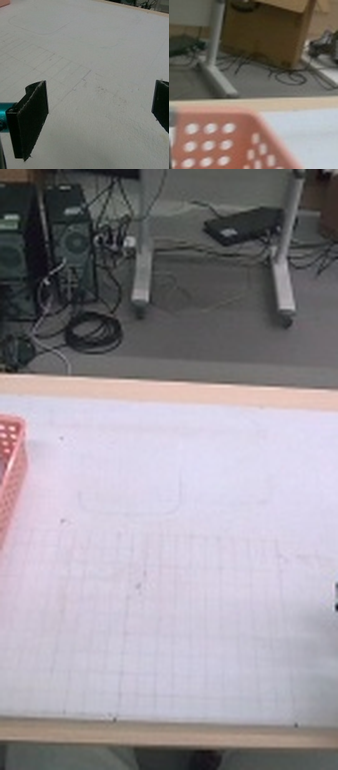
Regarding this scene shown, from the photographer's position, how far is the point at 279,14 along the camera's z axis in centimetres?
237.5

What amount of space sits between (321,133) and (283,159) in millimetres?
228

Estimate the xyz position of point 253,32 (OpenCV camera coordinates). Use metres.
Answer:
(0.004, -0.330, 2.469)

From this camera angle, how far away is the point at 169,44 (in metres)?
2.42

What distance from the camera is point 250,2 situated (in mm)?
2411

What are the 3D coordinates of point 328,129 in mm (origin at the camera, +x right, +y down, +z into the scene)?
(100, 60, 493)

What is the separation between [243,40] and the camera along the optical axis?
2.51m

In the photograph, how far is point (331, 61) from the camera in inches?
108.65

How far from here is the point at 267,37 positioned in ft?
8.05

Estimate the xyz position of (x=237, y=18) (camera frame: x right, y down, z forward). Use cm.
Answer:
(-9.5, -41.6, 246.6)

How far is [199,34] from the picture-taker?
253.0 cm

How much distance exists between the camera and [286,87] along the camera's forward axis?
7.367ft

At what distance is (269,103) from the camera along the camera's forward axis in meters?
0.56
